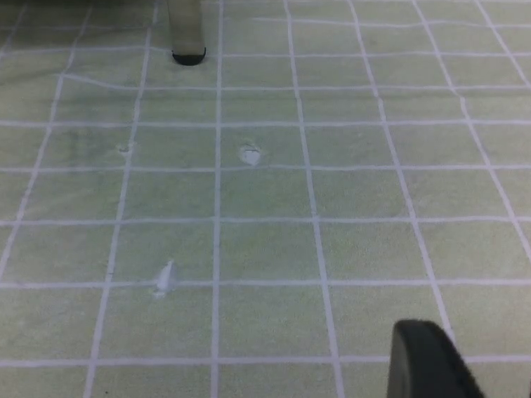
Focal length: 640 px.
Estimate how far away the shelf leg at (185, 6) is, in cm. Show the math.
Actual size ~ 1.9 cm
Opposite edges: (167, 8), (201, 6)
Size in pixels = sqrt((201 - 167)**2 + (8 - 6)**2) = 34 px
Depth = focal length * actual size / size in pixels = 640 * 1.9 / 34 = 35.8 cm
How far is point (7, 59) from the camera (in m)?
0.379
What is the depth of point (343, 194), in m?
0.291
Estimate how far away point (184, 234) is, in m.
0.274
